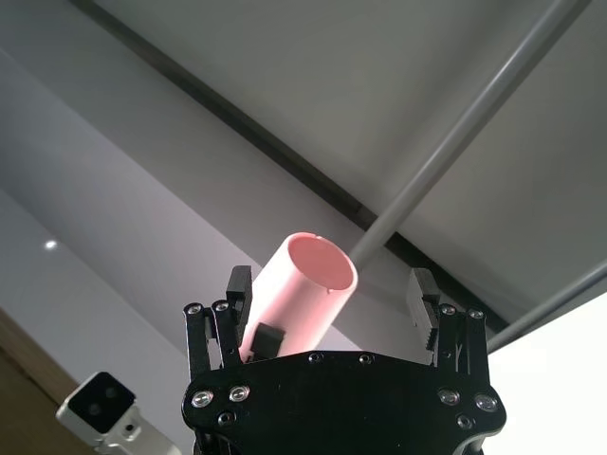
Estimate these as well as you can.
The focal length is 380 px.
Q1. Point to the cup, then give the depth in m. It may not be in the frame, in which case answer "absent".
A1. (299, 295), 0.23 metres

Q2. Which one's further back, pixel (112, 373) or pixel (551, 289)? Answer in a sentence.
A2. Between pixel (112, 373) and pixel (551, 289), the greater distance from the camera belongs to pixel (112, 373).

